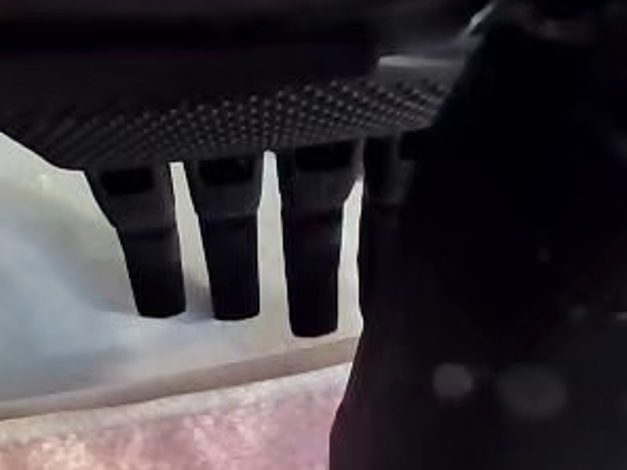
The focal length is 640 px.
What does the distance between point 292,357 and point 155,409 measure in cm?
4.3

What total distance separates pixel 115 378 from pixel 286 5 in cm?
13.5

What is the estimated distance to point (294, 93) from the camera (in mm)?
65

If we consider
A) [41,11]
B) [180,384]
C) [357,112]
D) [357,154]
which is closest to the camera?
[41,11]

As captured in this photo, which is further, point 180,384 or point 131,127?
point 180,384

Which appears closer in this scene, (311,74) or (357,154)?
(311,74)

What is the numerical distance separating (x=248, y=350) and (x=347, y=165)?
6.9 centimetres

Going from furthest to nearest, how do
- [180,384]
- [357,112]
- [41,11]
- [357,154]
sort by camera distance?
[180,384]
[357,154]
[357,112]
[41,11]

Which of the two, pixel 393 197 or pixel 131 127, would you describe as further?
pixel 393 197

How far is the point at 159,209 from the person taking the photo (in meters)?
0.132

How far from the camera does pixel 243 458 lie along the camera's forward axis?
0.158 meters

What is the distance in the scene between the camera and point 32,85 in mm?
60

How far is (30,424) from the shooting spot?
0.147 m

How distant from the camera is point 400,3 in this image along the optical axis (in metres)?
0.051

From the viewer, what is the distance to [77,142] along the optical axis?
7.5 centimetres

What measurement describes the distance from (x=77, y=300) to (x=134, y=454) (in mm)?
44

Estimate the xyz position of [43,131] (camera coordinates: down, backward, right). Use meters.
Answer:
(-0.011, -0.073, -0.030)

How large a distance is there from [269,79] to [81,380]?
126 millimetres

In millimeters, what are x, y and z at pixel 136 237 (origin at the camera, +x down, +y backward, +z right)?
(0, -135, -38)

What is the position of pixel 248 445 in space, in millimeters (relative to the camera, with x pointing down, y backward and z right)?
(55, -159, -17)

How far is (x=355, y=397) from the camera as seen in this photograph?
0.070 metres

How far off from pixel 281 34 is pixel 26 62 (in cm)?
2.2

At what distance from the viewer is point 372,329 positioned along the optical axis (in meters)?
0.067
